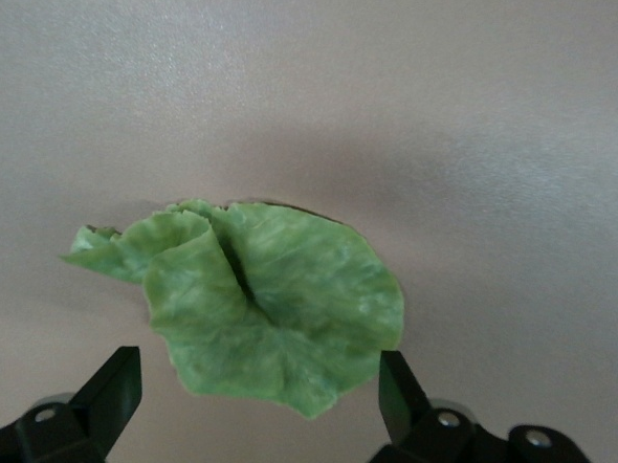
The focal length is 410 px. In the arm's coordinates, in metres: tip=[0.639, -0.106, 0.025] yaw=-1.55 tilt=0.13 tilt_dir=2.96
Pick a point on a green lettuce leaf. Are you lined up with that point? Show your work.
Green lettuce leaf: at (274, 305)
Spot straight below the gripper: (265, 337)
Error right in the image ≈ 0.005 m
Error up in the image ≈ 0.016 m
Image right, in the arm's axes = (cos(yaw), sin(yaw)) = (cos(-1.55), sin(-1.55)) = (0.021, -1.000)
Image up, in the arm's axes = (-sin(yaw), cos(yaw)) = (1.000, 0.021)
Move = error right · image right + error up · image up = 0.005 · (0.021, -1.000) + 0.016 · (1.000, 0.021) = (0.016, -0.005) m
Target = tip + move = (0.639, -0.106) + (0.016, -0.005) = (0.655, -0.111) m
Distance to move = √(0.016² + (-0.005)²) = 0.017 m
Lined up (within 0.02 m)? 0.017 < 0.02, so yes
